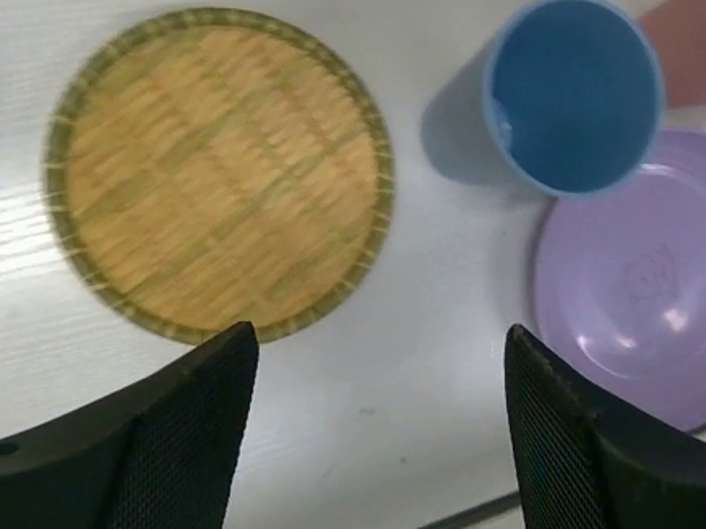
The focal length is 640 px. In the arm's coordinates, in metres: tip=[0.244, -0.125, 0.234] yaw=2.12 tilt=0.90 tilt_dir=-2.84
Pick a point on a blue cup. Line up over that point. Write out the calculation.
Blue cup: pixel (573, 91)
Going straight down, the gripper lands at: (280, 282)
Offset right in the picture ≈ 0.142 m
Offset up in the picture ≈ 0.101 m
Picture right, in the arm's axes = (cos(yaw), sin(yaw)) = (cos(2.12), sin(2.12)) = (-0.522, 0.853)
Picture up, in the arm's axes = (-sin(yaw), cos(yaw)) = (-0.853, -0.522)
Move = offset right · picture right + offset up · picture up = 0.142 · (-0.522, 0.853) + 0.101 · (-0.853, -0.522) = (-0.160, 0.068) m
Target = tip + move = (0.244, -0.125) + (-0.160, 0.068) = (0.084, -0.057) m
Length of the move = √((-0.160)² + 0.068²) = 0.174 m
Lined up before the move (within 0.02 m)? 0.174 ≥ 0.02, so no
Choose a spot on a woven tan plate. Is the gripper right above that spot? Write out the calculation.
Woven tan plate: pixel (219, 182)
Going straight down, the gripper lands at: (280, 282)
Offset right in the picture ≈ -0.032 m
Offset up in the picture ≈ 0.055 m
Picture right, in the arm's axes = (cos(yaw), sin(yaw)) = (cos(2.12), sin(2.12)) = (-0.522, 0.853)
Picture up, in the arm's axes = (-sin(yaw), cos(yaw)) = (-0.853, -0.522)
Move = offset right · picture right + offset up · picture up = -0.032 · (-0.522, 0.853) + 0.055 · (-0.853, -0.522) = (-0.030, -0.056) m
Target = tip + move = (0.244, -0.125) + (-0.030, -0.056) = (0.214, -0.181) m
Length of the move = √((-0.030)² + (-0.056)²) = 0.064 m
Lined up (within 0.02 m)? 0.064 ≥ 0.02, so no
